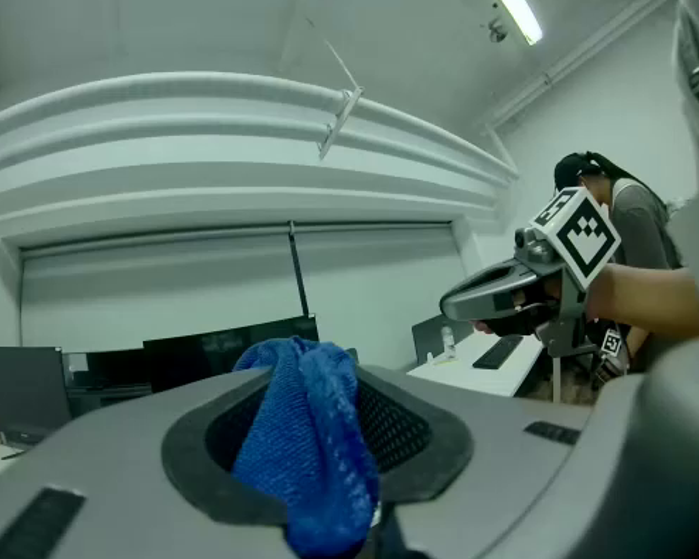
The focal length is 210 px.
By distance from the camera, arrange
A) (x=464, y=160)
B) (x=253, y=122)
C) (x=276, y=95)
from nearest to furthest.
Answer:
(x=276, y=95), (x=253, y=122), (x=464, y=160)

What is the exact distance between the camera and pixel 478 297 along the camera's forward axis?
0.217 m

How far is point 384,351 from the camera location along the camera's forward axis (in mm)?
1500

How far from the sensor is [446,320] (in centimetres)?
144.9

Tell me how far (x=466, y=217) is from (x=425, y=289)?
97.6cm

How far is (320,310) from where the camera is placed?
1.326 meters

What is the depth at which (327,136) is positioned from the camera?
36.70 inches

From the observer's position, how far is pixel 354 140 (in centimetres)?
102.7

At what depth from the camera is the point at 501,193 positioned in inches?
99.57

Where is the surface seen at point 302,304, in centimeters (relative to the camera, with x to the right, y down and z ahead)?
(-28.4, 15.8, 127.2)

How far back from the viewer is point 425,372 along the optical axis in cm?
116.8

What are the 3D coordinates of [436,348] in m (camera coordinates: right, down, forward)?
(0.572, 0.454, 1.369)

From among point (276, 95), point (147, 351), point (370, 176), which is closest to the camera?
point (147, 351)

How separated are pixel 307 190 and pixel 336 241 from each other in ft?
1.364

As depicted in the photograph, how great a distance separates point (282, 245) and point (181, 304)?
0.689 m

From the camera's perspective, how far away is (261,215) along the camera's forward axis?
1111 millimetres

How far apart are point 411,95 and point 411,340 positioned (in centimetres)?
255.1

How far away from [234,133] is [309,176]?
53.8 centimetres

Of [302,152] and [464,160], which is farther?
[464,160]

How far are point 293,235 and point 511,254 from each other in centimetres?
280.0

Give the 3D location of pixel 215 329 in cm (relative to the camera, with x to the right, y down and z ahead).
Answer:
(-70.3, 28.2, 99.8)
